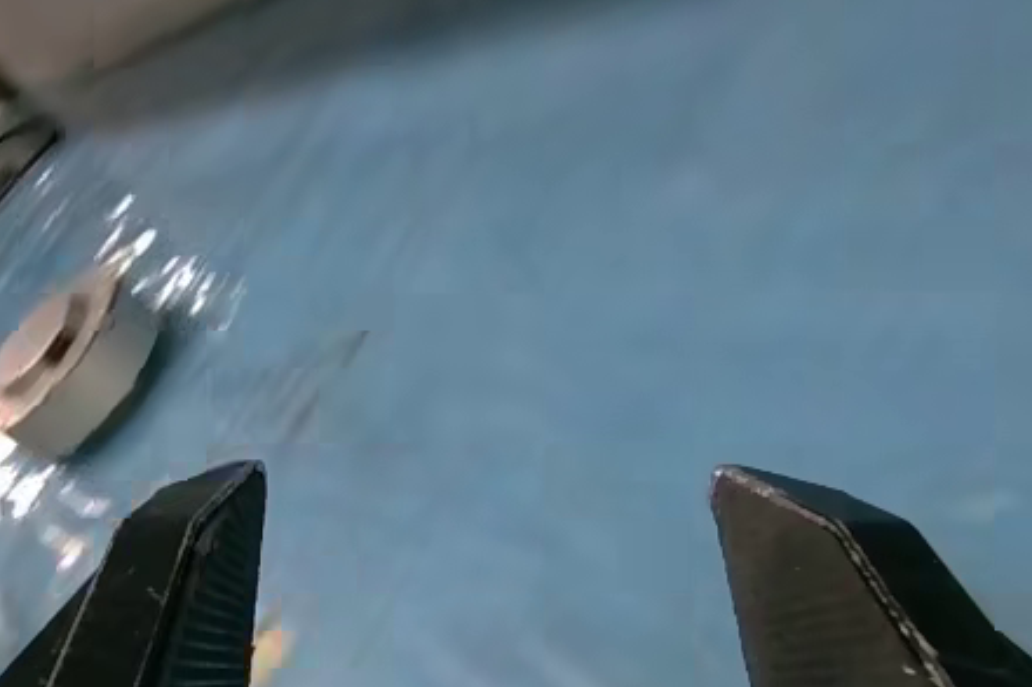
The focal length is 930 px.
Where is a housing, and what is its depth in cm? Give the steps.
Position in the image: (76, 366)
Edges: (8, 435), (129, 299)
Size in the image = sqrt((129 - 8)^2 + (435 - 299)^2) = 182 px
Real size: about 8.1 cm
Distance from the camera = focal length * real size / size in the image = 930 * 8.1 / 182 = 41.4 cm
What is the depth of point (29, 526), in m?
0.402
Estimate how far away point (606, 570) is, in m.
0.198
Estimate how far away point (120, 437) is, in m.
0.395
